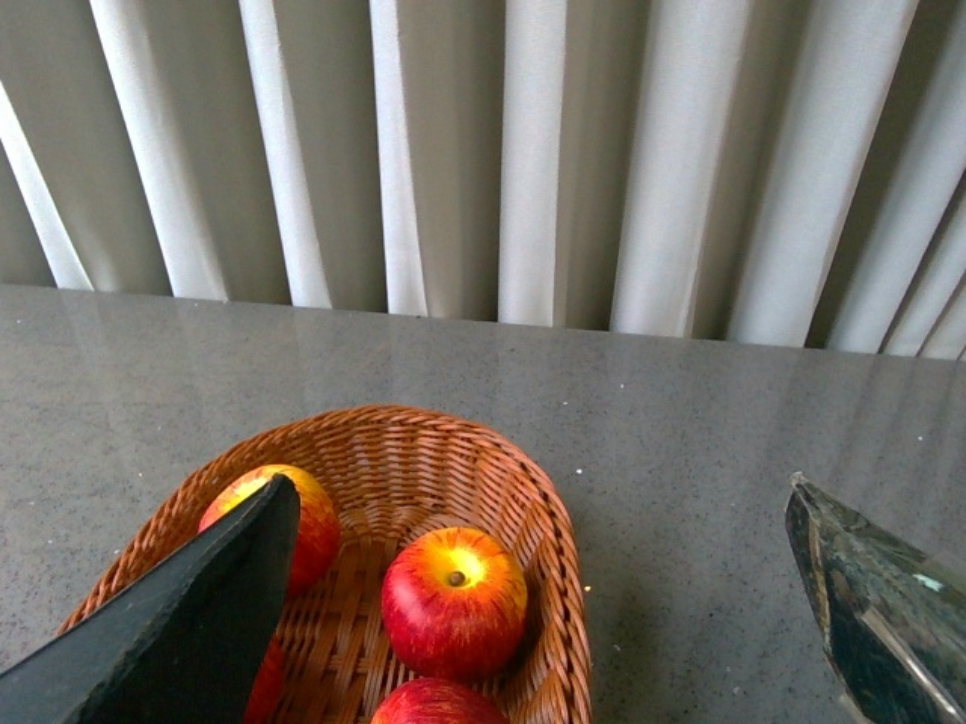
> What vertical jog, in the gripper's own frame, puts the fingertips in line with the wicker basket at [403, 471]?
Down 20.2 centimetres.
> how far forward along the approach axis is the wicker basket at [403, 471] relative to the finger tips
25.2 centimetres.
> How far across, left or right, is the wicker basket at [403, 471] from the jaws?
Left 6.3 centimetres.
